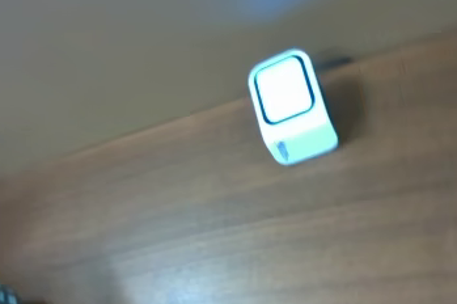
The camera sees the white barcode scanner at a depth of 21.4 inches.
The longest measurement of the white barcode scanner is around 5.7 inches.
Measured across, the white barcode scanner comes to 3.5 inches.
